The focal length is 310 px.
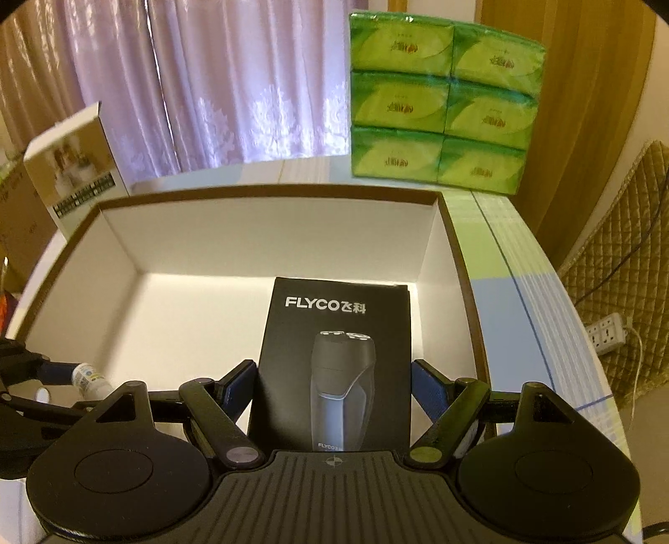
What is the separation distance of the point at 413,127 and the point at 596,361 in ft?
1.266

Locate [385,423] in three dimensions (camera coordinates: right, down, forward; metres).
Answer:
(0.020, 0.051, 0.112)

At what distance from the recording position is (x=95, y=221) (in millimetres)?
255

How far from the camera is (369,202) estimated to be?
0.254 meters

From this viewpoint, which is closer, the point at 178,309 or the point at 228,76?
the point at 178,309

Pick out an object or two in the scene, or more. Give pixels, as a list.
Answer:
- shaver carton (335, 364)

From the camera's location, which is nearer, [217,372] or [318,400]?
[318,400]

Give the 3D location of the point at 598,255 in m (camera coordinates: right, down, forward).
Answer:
(0.667, -0.085, 0.572)

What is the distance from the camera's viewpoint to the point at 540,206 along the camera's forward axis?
0.628 meters

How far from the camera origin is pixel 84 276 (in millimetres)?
245

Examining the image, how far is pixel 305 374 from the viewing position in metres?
0.123

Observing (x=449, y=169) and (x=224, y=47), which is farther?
(x=224, y=47)

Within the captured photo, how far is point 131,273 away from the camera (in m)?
0.329

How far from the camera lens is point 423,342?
0.936ft

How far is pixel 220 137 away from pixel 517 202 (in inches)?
45.77

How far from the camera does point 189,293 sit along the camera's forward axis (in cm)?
32.9

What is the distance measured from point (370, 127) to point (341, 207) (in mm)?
215

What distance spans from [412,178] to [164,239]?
13.98 inches
